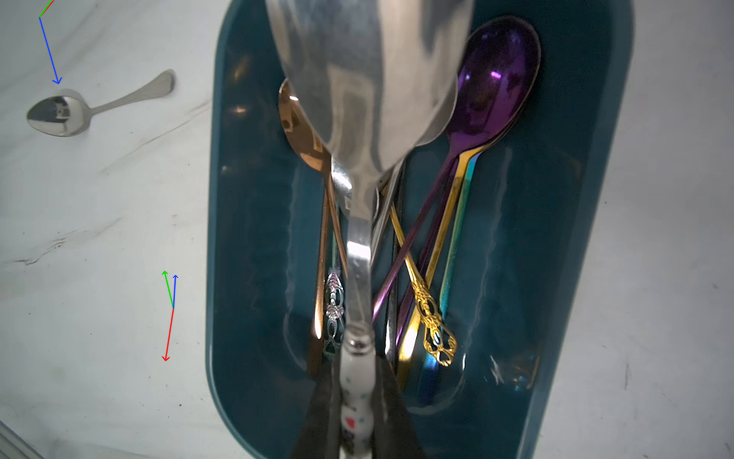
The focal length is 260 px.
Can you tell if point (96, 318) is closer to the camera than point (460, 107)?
No.
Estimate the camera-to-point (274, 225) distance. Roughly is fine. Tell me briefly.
Estimated at 18cm.
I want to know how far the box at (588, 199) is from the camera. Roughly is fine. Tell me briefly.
9cm, roughly.
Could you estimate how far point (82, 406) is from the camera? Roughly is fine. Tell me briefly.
Estimated at 31cm.
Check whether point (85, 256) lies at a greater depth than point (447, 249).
Yes.
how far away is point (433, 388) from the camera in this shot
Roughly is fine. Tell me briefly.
About 17cm.
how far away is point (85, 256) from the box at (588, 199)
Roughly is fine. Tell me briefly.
Straight line: 43cm.
